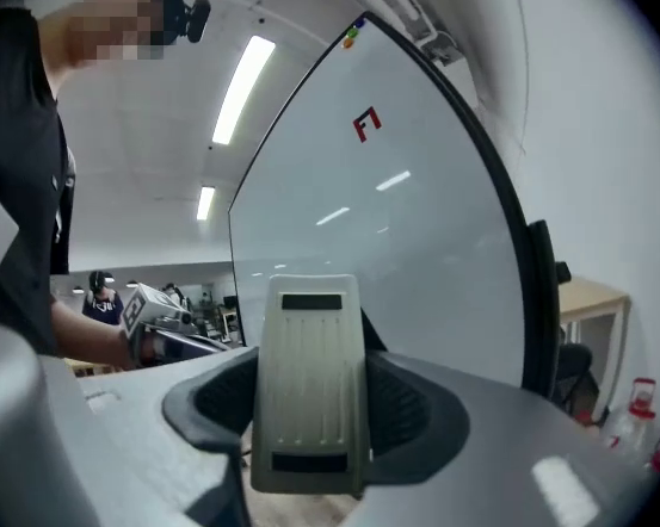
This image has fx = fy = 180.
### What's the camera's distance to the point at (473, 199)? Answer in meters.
The camera sees the point at (473, 199) at a depth of 0.19 m.

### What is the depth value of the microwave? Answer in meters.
I can't spot any microwave.

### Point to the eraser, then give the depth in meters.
(310, 392), 0.07 m

